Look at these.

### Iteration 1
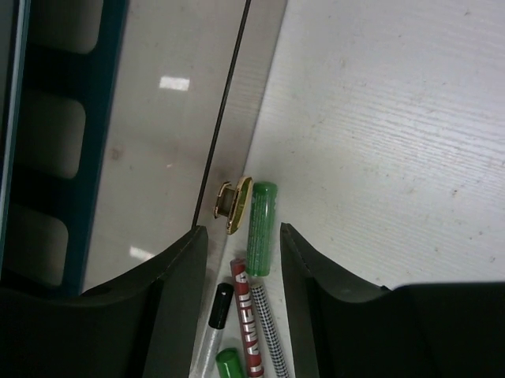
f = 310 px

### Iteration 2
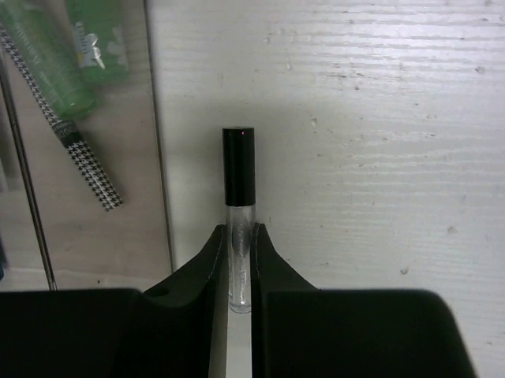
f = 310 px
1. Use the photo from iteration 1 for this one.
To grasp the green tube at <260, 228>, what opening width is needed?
1.6 centimeters
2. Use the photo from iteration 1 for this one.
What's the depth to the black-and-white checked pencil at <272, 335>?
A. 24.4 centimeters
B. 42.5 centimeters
A.
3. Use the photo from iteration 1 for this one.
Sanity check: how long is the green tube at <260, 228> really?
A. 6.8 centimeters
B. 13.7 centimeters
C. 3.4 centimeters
A.
